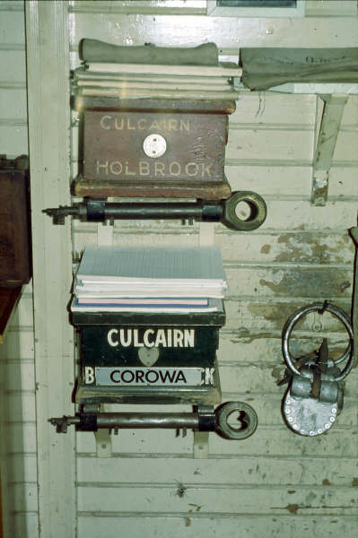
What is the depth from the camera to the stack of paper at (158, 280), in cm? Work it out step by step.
Edge pixels: (73, 282), (226, 282)
Real span across the line of sight ~ 29.6 cm
Span in pixels = 226 - 73 = 153 px
Focal length ~ 1310 px
Depth = focal length * real span / span in pixels = 1310 * 29.6 / 153 = 253.4 cm
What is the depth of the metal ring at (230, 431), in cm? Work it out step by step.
Edge pixels: (215, 420), (258, 420)
Real span across the line of sight ~ 8.8 cm
Span in pixels = 258 - 215 = 43 px
Depth = focal length * real span / span in pixels = 1310 * 8.8 / 43 = 268.1 cm
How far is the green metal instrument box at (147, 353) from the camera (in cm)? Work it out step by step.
Edge pixels: (71, 322), (225, 320)
Real span across the line of sight ~ 30.1 cm
Span in pixels = sqrt((225 - 71)**2 + (322 - 320)**2) = 154 px
Depth = focal length * real span / span in pixels = 1310 * 30.1 / 154 = 256.0 cm
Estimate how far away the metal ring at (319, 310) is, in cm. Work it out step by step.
Edge pixels: (336, 305), (336, 380)
Real span across the line of sight ~ 15.4 cm
Span in pixels = 380 - 305 = 75 px
Depth = focal length * real span / span in pixels = 1310 * 15.4 / 75 = 269.0 cm
